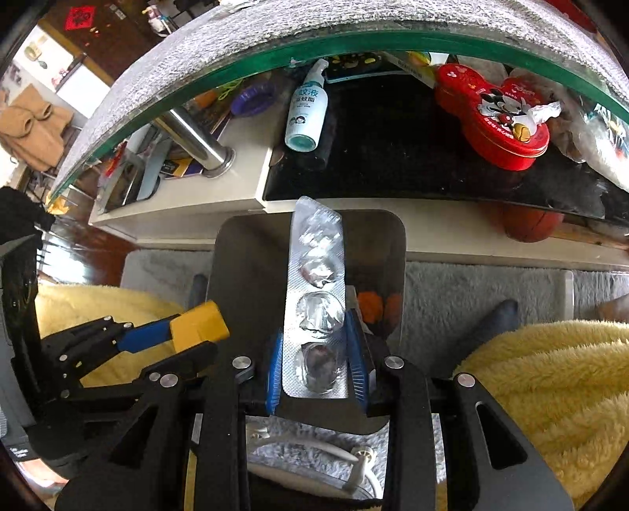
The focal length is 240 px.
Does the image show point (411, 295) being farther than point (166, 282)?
No

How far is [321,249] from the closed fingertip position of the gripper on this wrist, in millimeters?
42

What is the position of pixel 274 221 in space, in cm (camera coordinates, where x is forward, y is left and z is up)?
(23.2, 3.8, 3.6)

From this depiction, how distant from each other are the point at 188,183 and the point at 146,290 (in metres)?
0.474

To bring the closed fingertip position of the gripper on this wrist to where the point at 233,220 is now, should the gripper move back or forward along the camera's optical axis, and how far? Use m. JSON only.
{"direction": "forward", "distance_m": 0.119}

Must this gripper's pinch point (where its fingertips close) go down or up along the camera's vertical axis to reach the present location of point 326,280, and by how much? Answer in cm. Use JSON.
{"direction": "up", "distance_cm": 2.6}

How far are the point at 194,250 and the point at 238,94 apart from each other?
383mm

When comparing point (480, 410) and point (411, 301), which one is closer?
point (480, 410)

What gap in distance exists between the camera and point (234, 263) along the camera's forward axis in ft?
0.850

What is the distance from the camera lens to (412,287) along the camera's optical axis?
387 mm

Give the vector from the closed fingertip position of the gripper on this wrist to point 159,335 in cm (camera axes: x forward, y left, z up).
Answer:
(1.8, 11.7, -2.1)

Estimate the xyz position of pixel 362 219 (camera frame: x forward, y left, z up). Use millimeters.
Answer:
(205, -42, 34)

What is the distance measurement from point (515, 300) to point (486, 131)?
312mm

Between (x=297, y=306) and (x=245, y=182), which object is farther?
(x=245, y=182)

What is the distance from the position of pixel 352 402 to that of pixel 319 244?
13.2 centimetres

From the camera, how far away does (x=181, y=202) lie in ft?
0.983

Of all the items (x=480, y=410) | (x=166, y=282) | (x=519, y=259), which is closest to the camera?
(x=480, y=410)

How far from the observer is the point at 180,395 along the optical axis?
59 millimetres

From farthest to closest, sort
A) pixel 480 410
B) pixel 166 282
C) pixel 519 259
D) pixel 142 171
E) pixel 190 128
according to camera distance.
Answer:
pixel 166 282 → pixel 142 171 → pixel 519 259 → pixel 190 128 → pixel 480 410

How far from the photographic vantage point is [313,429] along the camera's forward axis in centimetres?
36.9

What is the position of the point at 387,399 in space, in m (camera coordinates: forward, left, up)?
(0.065, -0.023, -0.044)

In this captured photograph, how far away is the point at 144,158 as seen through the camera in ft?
1.180

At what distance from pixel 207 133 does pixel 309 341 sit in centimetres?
27.0

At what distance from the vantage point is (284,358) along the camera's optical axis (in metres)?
0.108

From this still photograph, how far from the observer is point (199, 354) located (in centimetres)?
12.7

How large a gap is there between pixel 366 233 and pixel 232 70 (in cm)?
16.0

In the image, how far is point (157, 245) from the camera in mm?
593
